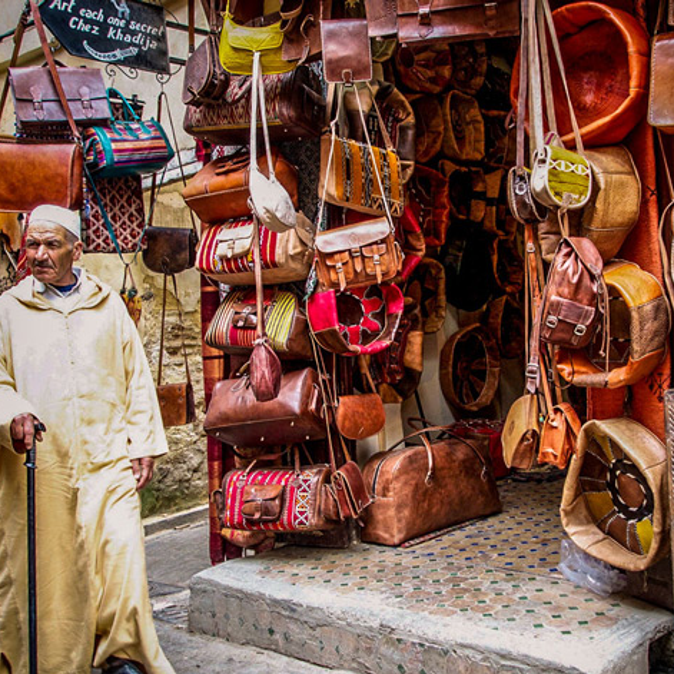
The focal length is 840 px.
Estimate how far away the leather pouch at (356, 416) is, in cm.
448.8
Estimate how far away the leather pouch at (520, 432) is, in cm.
373.2
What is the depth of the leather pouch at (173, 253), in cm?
527.7
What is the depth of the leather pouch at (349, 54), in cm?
387.9
